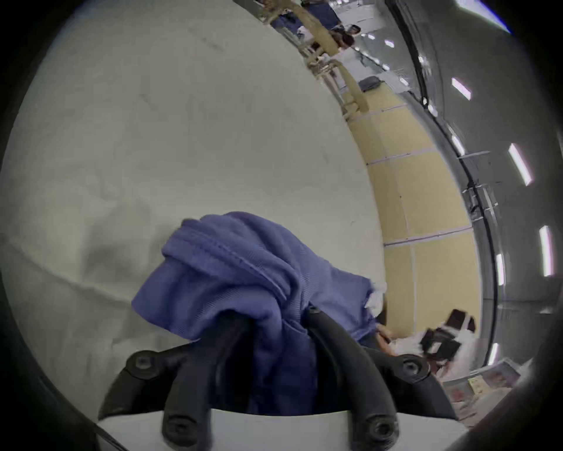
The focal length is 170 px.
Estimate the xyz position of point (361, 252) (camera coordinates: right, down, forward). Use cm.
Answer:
(26.3, 8.6, 50.8)

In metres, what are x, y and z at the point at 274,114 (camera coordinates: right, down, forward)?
(-0.011, -0.179, 0.230)

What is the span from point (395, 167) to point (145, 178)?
2086 mm

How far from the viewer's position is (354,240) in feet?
1.528

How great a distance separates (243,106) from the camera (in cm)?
17.6

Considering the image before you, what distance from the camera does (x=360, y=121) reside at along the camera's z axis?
79.02 inches

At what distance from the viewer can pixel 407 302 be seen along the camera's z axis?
1.096 meters

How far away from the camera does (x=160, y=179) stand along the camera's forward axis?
97 mm

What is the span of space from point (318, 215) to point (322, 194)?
0.188ft

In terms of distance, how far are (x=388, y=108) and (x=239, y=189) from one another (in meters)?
2.860

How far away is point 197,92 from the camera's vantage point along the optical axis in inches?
4.87

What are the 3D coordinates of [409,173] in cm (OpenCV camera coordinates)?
(137.8, -56.9, 139.8)

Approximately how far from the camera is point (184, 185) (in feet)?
0.367

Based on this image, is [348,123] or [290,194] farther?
[348,123]

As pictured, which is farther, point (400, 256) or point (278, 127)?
point (400, 256)

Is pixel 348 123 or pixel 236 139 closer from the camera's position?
pixel 236 139

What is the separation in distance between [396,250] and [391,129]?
1.602 metres

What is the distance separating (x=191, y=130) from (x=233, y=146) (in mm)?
48

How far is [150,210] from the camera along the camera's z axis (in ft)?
0.293

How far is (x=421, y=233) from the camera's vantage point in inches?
46.99

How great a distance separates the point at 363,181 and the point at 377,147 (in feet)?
4.439

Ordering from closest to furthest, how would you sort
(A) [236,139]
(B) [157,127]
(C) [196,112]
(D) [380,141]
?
(B) [157,127] < (C) [196,112] < (A) [236,139] < (D) [380,141]

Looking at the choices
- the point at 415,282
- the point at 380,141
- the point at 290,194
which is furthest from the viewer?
the point at 380,141
